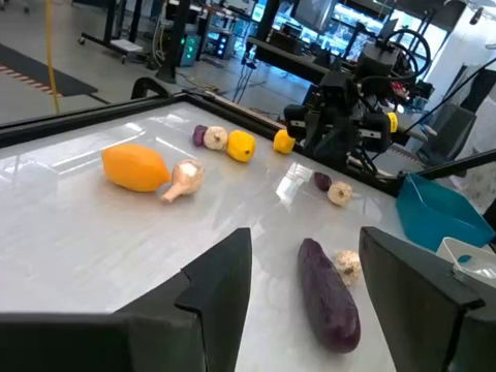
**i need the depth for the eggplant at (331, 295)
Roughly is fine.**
0.30 meters

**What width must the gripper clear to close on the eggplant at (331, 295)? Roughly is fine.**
0.04 meters

